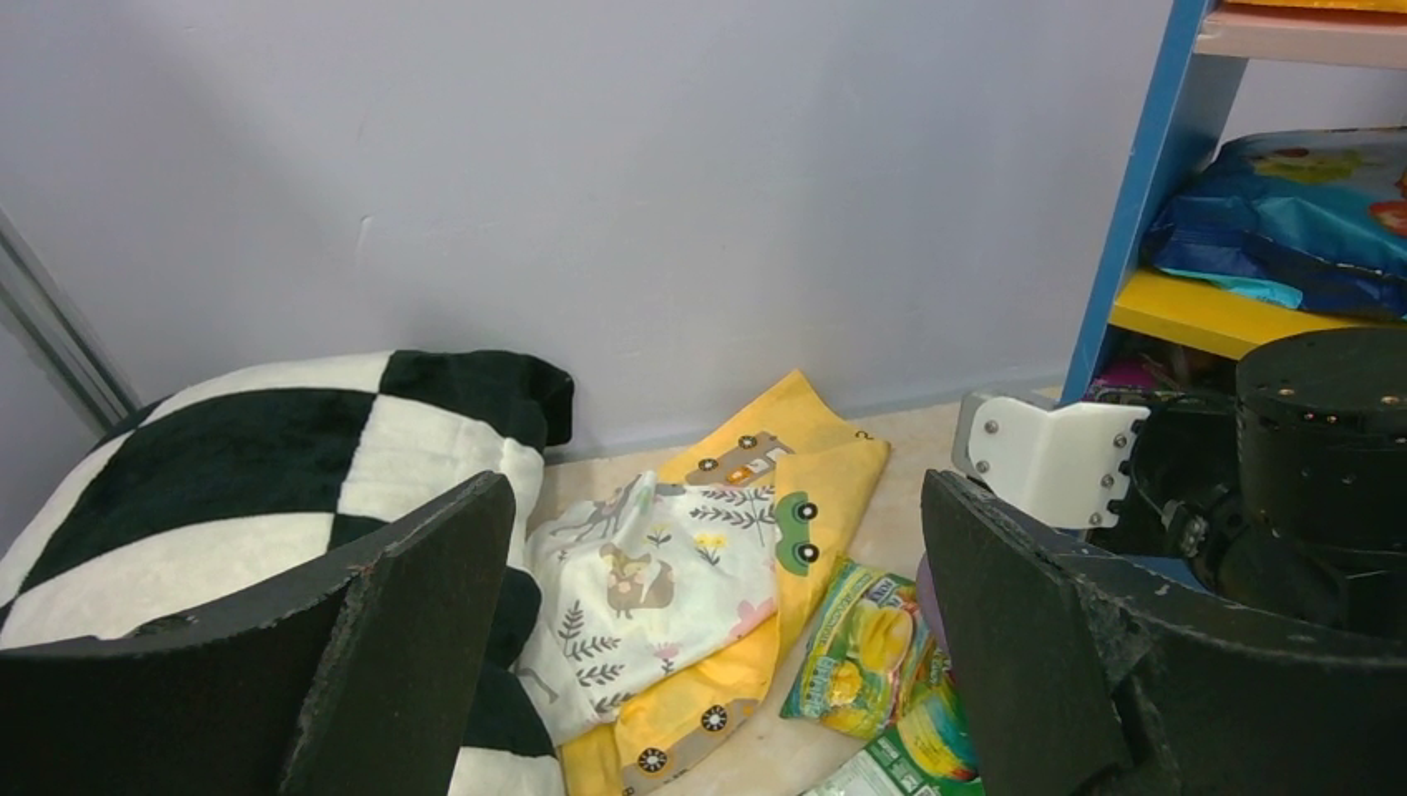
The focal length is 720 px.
<question>Set the gripper width for the yellow-green bag seen at [861, 639]: how wide is it?
A) 14.7 centimetres
B) 7.7 centimetres</question>
<answer>B)</answer>
<question>distance the yellow-green bag seen at [861, 639] and the yellow printed cloth seen at [808, 574]
A) 12.7 centimetres
B) 7.4 centimetres</question>
<answer>B)</answer>
<question>Length of the yellow-green bag seen at [861, 639] (longest side)?
A) 36.1 centimetres
B) 20.9 centimetres
C) 12.1 centimetres
D) 7.0 centimetres</question>
<answer>C)</answer>
<question>distance from camera to the yellow printed cloth seen at [808, 574]?
A) 212.6 centimetres
B) 56.2 centimetres
C) 109.3 centimetres</question>
<answer>B)</answer>
<question>how far away is the yellow-green bag seen at [861, 639] from the camera in this shot
A) 10.9 centimetres
B) 30.2 centimetres
C) 18.2 centimetres
D) 50.1 centimetres</question>
<answer>D)</answer>
